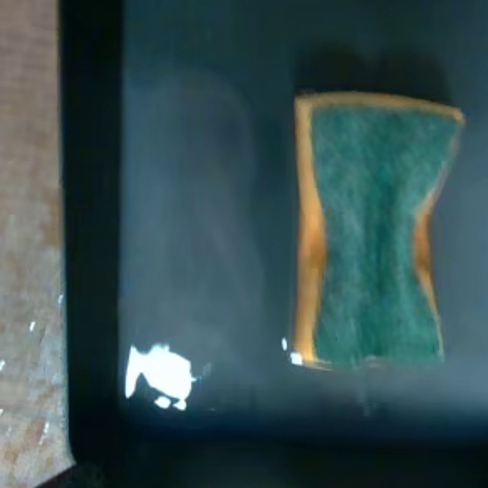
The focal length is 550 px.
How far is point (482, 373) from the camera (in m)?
0.232
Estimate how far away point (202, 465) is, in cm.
21.3
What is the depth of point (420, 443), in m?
0.238
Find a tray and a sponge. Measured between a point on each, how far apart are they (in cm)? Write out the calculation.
Tray: pixel (450, 433), depth ≈ 23.9 cm
Sponge: pixel (376, 140), depth ≈ 17.0 cm
Offset in the image plane ≈ 11.5 cm
Depth offset = 23.9 - 17.0 = 6.9 cm
Distance = √(offset in the image plane² + depth offset²) = √(11.5² + 6.9²) = 13.4 cm
